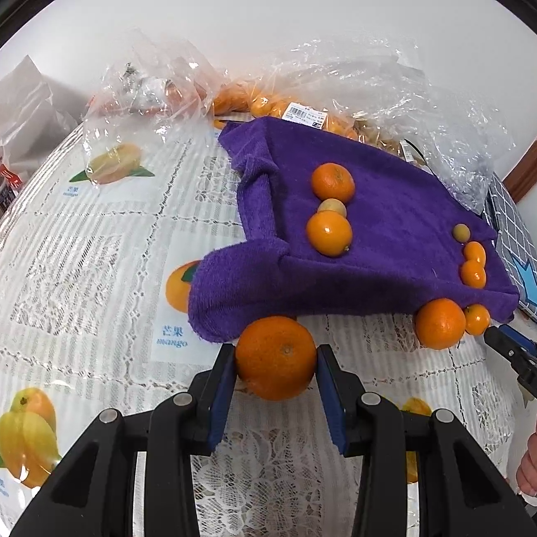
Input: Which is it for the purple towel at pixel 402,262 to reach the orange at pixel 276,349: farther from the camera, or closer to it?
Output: Closer
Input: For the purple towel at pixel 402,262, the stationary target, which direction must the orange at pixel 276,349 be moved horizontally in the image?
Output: Right
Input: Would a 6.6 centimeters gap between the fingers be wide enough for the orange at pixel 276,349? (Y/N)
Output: Y
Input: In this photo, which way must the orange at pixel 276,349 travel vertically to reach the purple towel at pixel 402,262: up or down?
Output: Up
